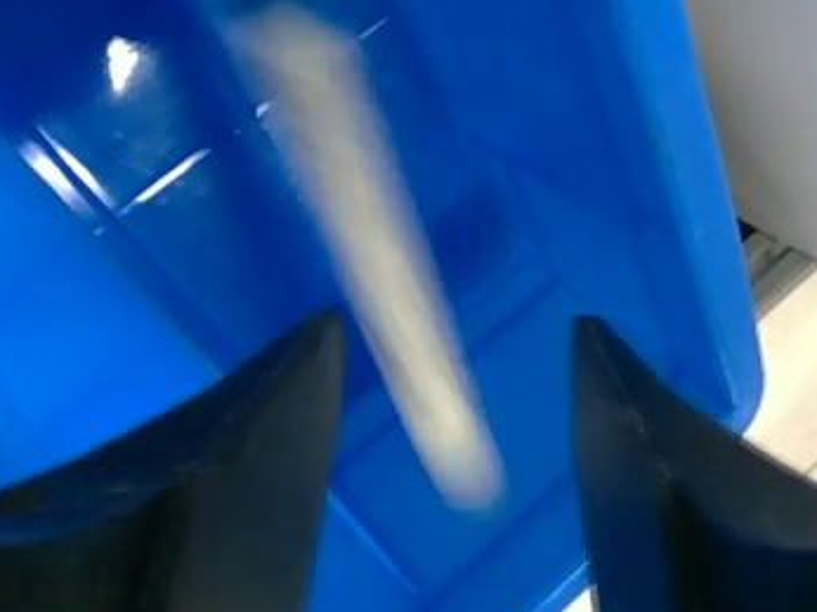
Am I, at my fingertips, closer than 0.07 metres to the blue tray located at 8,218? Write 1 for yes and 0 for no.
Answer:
0
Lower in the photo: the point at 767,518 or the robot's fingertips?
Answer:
the point at 767,518
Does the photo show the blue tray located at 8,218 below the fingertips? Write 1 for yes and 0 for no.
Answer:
0
